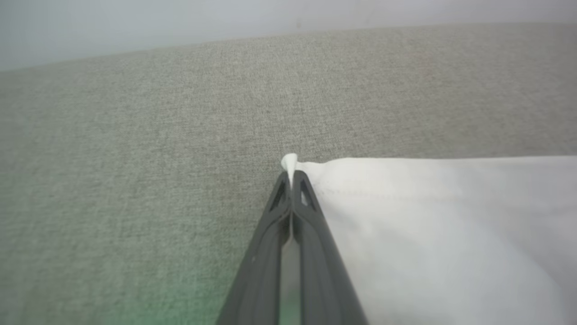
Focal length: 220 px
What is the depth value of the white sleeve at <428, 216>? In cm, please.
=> 9.6 centimetres
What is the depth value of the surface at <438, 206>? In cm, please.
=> 9.8 centimetres
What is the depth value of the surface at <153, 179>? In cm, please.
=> 9.4 centimetres
